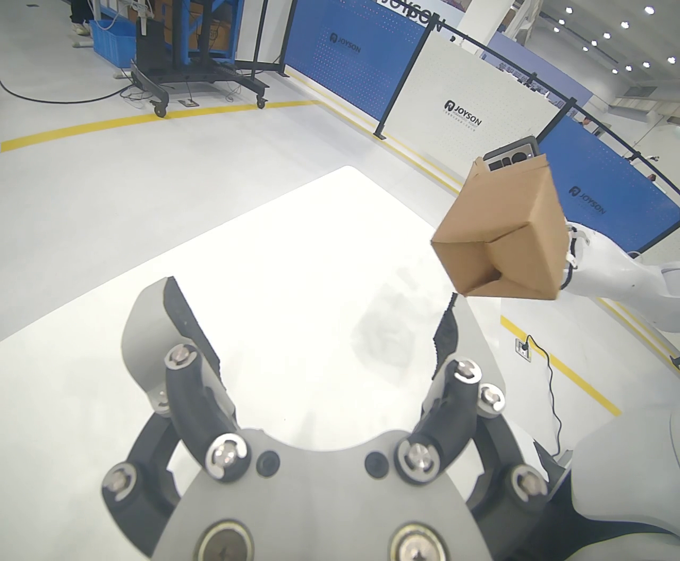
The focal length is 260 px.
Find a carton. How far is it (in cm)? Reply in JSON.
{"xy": [504, 239], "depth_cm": 19.3}
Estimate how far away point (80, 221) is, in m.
1.015
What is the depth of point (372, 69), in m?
2.685
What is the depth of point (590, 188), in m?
2.236
